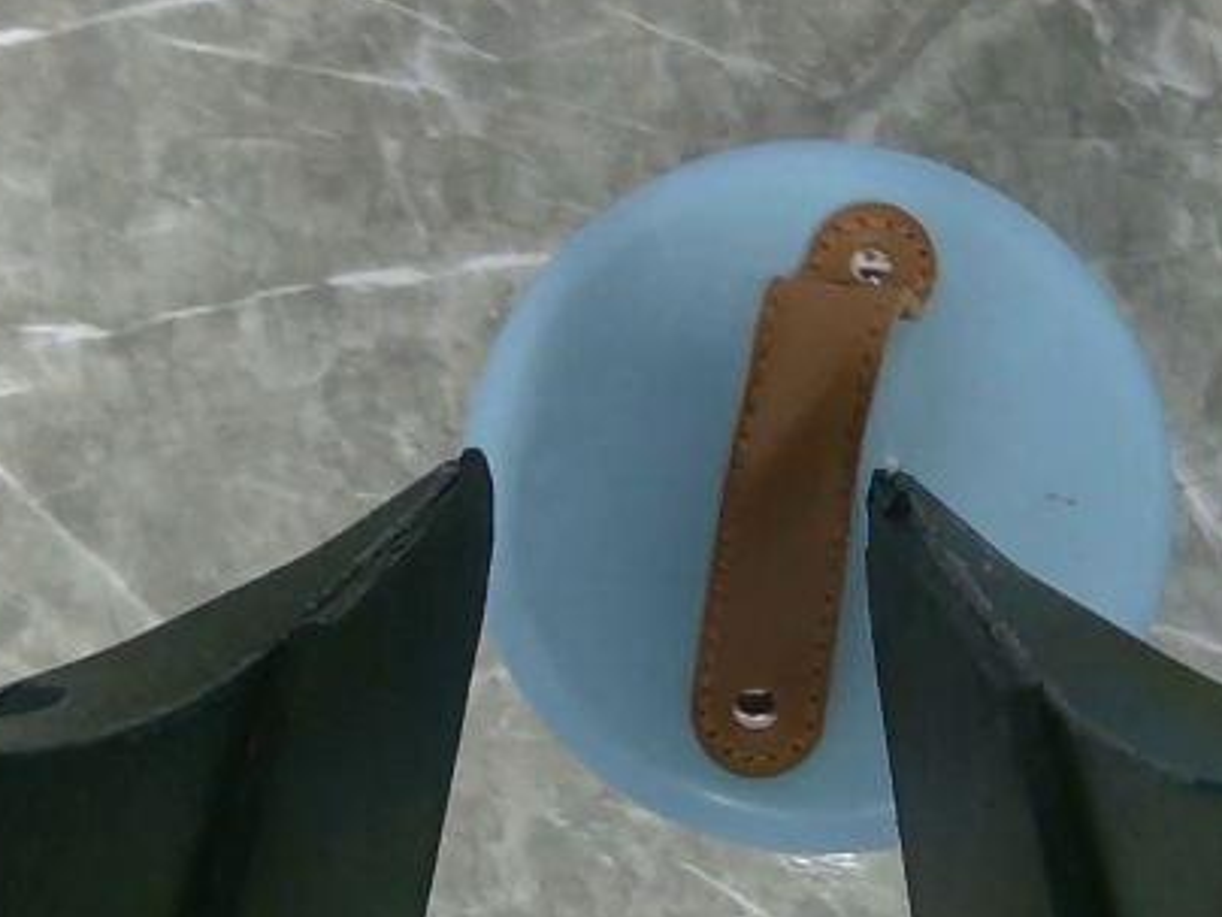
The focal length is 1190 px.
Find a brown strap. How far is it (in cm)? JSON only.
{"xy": [766, 658], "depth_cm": 16.2}
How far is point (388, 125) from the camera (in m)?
0.365
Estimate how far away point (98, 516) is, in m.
0.380
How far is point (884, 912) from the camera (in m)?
0.339
